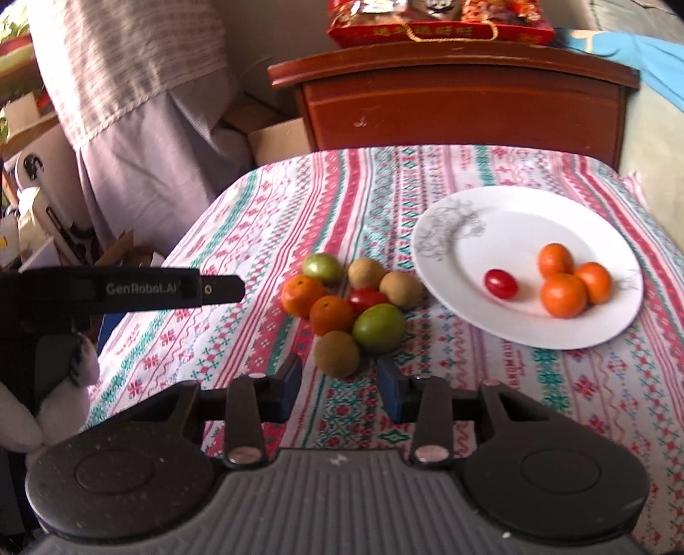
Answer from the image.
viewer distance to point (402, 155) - 14 inches
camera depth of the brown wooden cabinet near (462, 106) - 12 inches
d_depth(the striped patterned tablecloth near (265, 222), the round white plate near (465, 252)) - 4 inches
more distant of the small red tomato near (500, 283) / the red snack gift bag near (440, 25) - the red snack gift bag
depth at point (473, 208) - 11 inches
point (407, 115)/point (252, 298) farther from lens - point (407, 115)
